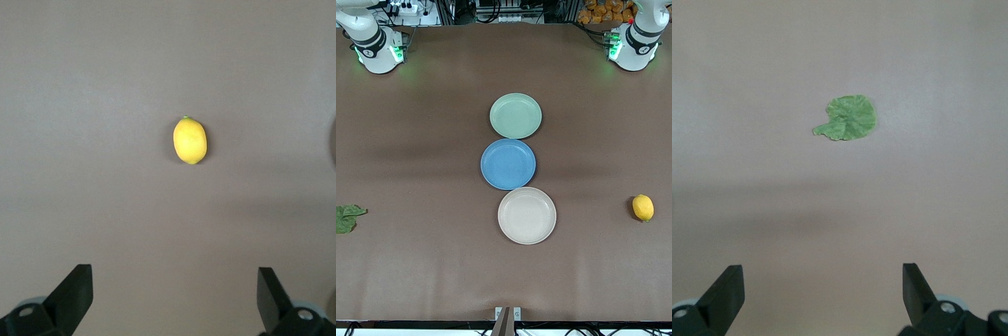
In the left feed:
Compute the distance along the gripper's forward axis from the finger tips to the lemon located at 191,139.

Roughly 14.5 inches.

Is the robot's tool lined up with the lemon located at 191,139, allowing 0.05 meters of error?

Nope.

